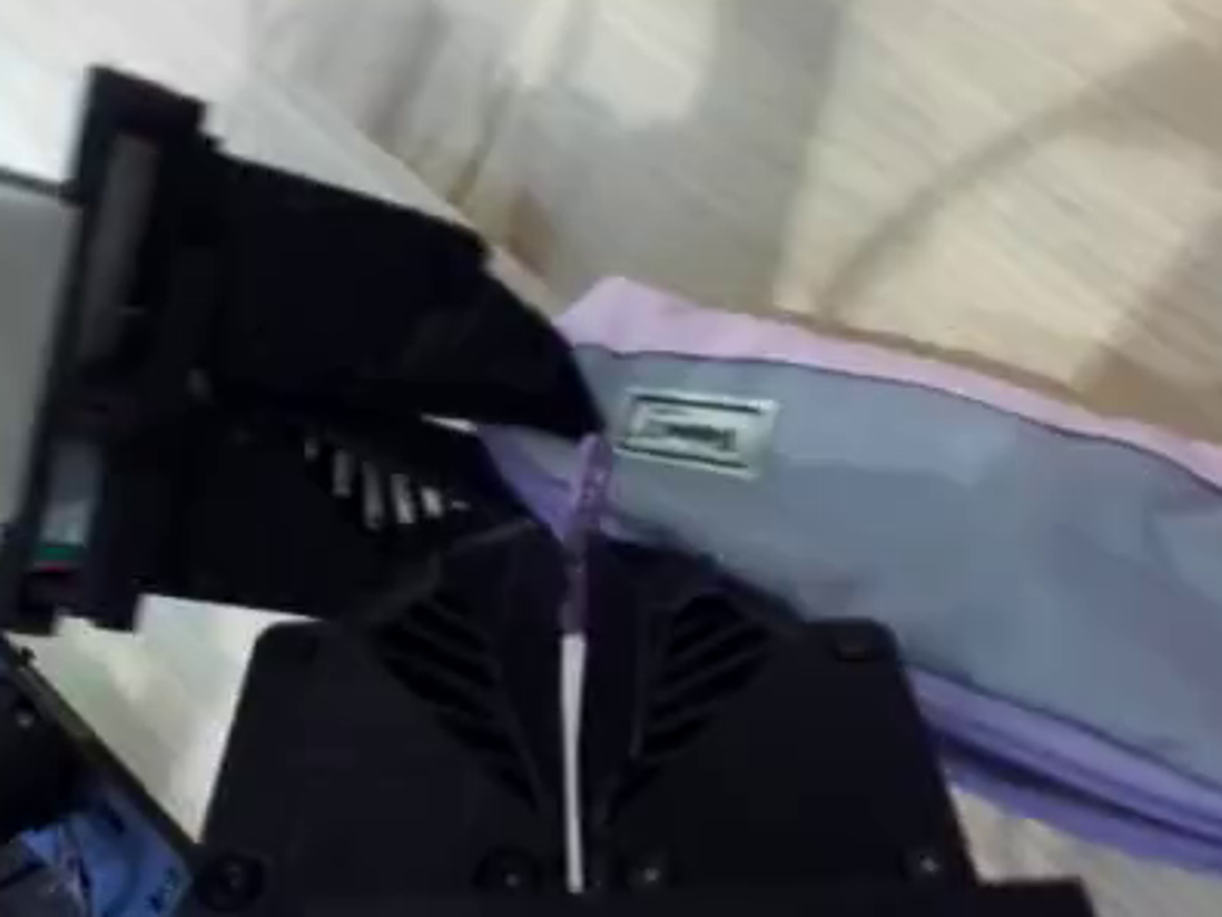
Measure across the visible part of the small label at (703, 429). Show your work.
Actual size: about 3.4 cm
Edge pixels: (627, 416), (766, 440)
Apparent size = sqrt((766 - 627)^2 + (440 - 416)^2) = 141 px
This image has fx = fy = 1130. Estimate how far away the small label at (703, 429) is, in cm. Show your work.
Depth = focal length * actual size / apparent size = 1130 * 3.4 / 141 = 27.2 cm
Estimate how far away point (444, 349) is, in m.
0.23
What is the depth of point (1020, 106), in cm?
26.9
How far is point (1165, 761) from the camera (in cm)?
19.3
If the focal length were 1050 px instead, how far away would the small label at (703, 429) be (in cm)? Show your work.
Depth = focal length * actual size / apparent size = 1050 * 3.4 / 141 = 25.3 cm
